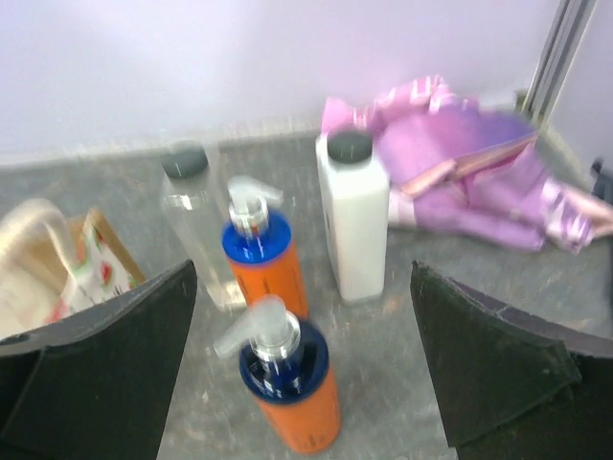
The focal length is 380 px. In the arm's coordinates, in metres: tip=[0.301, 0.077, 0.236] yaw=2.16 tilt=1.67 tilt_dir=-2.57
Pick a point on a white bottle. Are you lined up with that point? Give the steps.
White bottle: pixel (354, 181)
Spot straight below the gripper: (327, 387)
Gap right in the image ≈ 0.031 m
Gap up in the image ≈ 0.131 m
Image right, in the arm's axes = (cos(yaw), sin(yaw)) = (cos(2.16), sin(2.16)) = (-0.556, 0.831)
Image up, in the arm's axes = (-sin(yaw), cos(yaw)) = (-0.831, -0.556)
Move = gap right × image right + gap up × image up = 0.031 × (-0.556, 0.831) + 0.131 × (-0.831, -0.556) = (-0.126, -0.047) m
Target = tip + move = (0.301, 0.077) + (-0.126, -0.047) = (0.175, 0.030) m
Length of the move = √((-0.126)² + (-0.047)²) = 0.134 m
Lined up (within 0.02 m)? 0.134 ≥ 0.02, so no
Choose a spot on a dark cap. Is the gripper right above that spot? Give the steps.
Dark cap: pixel (186, 160)
Spot straight below the gripper: (327, 387)
Gap right in the image ≈ -0.099 m
Gap up in the image ≈ 0.155 m
Image right, in the arm's axes = (cos(yaw), sin(yaw)) = (cos(2.16), sin(2.16)) = (-0.556, 0.831)
Image up, in the arm's axes = (-sin(yaw), cos(yaw)) = (-0.831, -0.556)
Move = gap right × image right + gap up × image up = -0.099 × (-0.556, 0.831) + 0.155 × (-0.831, -0.556) = (-0.074, -0.168) m
Target = tip + move = (0.301, 0.077) + (-0.074, -0.168) = (0.227, -0.091) m
Length of the move = √((-0.074)² + (-0.168)²) = 0.184 m
Lined up (within 0.02 m)? 0.184 ≥ 0.02, so no
